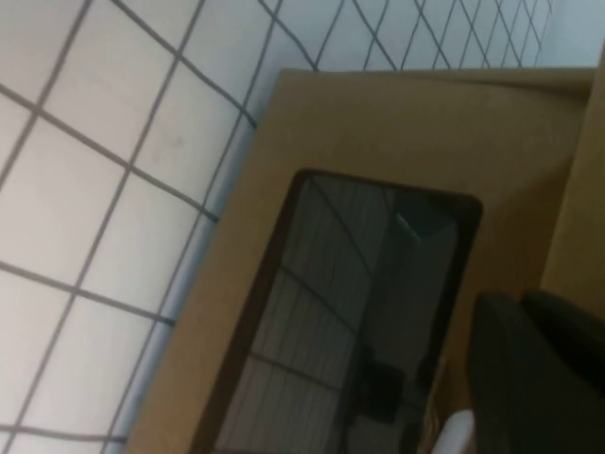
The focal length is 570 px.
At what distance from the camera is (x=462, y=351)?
0.559 ft

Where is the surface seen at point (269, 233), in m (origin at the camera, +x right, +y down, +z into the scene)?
(-0.010, 0.000, 0.221)

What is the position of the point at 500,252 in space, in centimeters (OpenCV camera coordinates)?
(6.3, 0.6, 17.6)

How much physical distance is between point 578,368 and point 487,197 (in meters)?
0.116

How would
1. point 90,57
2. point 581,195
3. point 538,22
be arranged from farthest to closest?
point 538,22 → point 90,57 → point 581,195

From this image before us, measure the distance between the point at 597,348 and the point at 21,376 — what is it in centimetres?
16.6

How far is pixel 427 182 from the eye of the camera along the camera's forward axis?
19.7cm

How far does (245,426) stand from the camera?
0.195 meters

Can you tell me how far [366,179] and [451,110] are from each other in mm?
38

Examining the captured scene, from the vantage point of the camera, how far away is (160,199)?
8.58 inches

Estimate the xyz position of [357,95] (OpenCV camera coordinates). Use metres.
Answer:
(0.025, -0.055, 0.228)

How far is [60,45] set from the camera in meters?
0.179

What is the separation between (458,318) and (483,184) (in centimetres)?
4.5

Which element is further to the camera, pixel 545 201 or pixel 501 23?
pixel 501 23

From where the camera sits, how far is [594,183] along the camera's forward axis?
164mm

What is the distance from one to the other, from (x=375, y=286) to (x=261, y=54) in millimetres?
121

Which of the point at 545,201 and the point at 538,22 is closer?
the point at 545,201

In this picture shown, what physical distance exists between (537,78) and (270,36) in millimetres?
118

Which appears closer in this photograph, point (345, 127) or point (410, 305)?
point (410, 305)

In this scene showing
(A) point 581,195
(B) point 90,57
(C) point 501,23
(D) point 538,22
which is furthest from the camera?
(D) point 538,22

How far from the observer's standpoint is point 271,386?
19.7 centimetres

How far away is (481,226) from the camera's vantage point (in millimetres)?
181

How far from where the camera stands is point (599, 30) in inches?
22.41
